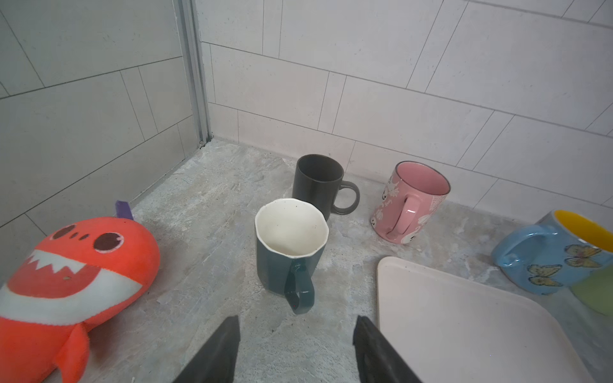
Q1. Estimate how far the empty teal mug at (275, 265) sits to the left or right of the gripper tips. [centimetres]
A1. 2.4 cm left, roughly.

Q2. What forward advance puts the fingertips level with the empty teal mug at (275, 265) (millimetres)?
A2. It's 118 mm.

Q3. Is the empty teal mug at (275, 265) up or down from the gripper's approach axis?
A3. Move down.

